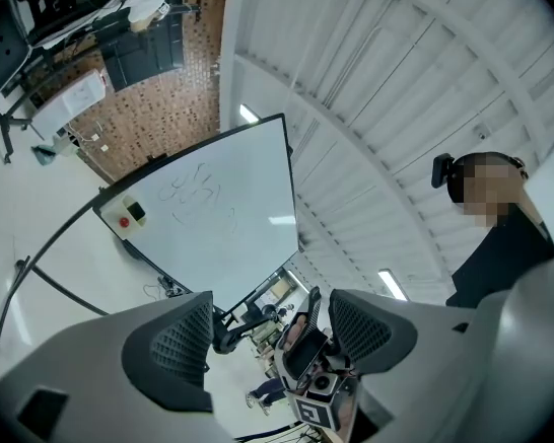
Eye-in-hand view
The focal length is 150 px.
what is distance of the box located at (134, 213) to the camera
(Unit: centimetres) It's about 38.0 cm away.
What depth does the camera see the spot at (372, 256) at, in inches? Somewhere near 96.8 in.
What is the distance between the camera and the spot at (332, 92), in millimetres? I'd estimate 1359 mm.
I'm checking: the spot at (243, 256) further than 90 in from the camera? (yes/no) No
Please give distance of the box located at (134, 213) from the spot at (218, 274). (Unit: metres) approx 0.627 m
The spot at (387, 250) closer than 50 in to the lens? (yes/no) No
